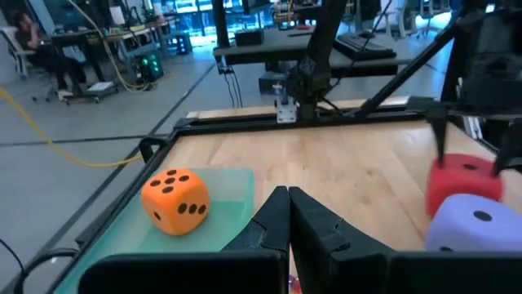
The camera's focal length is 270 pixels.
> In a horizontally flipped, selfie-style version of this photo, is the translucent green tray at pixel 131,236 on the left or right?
right
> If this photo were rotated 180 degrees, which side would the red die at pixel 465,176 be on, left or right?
left
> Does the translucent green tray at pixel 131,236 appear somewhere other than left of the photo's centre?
no
